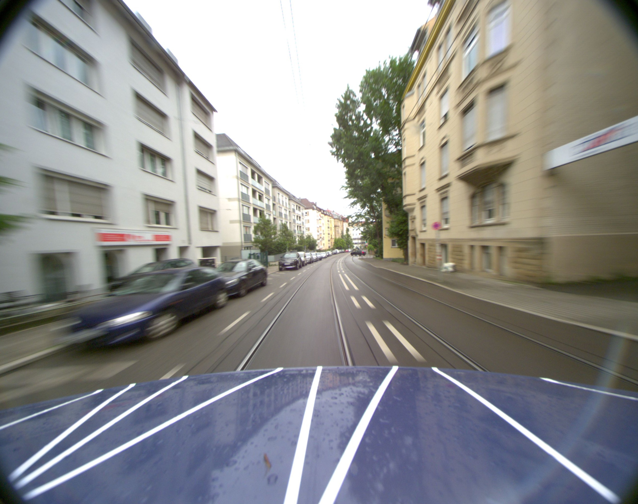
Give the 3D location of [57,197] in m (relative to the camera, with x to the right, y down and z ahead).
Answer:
(-10.52, -2.26, 8.98)

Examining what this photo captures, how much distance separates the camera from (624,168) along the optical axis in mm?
8117

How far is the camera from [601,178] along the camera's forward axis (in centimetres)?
815

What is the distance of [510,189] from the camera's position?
32.1 feet

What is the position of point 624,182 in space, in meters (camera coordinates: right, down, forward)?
(11.07, -2.63, 8.16)

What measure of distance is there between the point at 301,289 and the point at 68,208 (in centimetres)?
1029

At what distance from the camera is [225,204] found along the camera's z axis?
1119 inches

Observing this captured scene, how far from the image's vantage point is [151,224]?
13656 millimetres

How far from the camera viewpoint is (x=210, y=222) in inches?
780

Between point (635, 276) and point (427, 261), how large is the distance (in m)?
10.7

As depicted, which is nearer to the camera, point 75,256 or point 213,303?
point 213,303

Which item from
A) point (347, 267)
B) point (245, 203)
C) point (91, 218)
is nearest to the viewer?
point (91, 218)

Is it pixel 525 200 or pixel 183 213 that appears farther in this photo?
pixel 183 213

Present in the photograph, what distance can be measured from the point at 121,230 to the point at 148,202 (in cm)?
290

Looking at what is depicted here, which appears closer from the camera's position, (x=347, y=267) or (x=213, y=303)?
(x=213, y=303)

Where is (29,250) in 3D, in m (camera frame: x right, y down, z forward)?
(-10.21, -0.15, 7.87)

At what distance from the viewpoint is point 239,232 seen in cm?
2852

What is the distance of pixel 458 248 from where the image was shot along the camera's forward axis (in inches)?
538

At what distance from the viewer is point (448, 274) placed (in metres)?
14.2

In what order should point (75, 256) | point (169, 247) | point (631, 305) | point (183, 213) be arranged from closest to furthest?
point (631, 305) → point (75, 256) → point (169, 247) → point (183, 213)

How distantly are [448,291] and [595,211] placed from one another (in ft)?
19.2

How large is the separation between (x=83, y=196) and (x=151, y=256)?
427 centimetres

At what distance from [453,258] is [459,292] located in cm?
619
